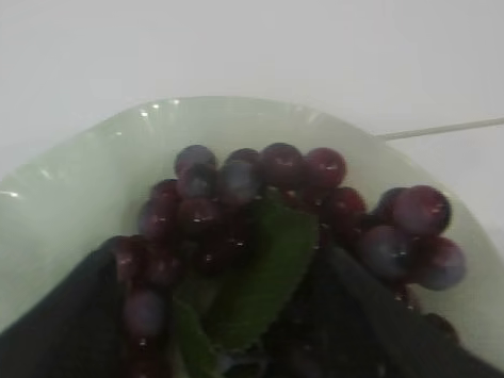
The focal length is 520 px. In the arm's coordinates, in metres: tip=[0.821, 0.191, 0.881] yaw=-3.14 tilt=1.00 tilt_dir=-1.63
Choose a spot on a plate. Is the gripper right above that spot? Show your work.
Plate: at (77, 196)
Where the gripper would land: (189, 372)
Offset right in the image ≈ -0.049 m
Offset up in the image ≈ 0.066 m
Image right, in the arm's axes = (cos(yaw), sin(yaw)) = (cos(-3.14), sin(-3.14)) = (-1.000, -0.002)
Image up, in the arm's axes = (-sin(yaw), cos(yaw)) = (0.002, -1.000)
Move = offset right * image right + offset up * image up = -0.049 * (-1.000, -0.002) + 0.066 * (0.002, -1.000) = (0.049, -0.066) m
New position = tip + move = (0.821, 0.191) + (0.049, -0.066) = (0.870, 0.125) m
Distance to move = sqrt(0.049^2 + (-0.066)^2) = 0.082 m
Lined up (within 0.02 m)? 0.082 >= 0.02, so no
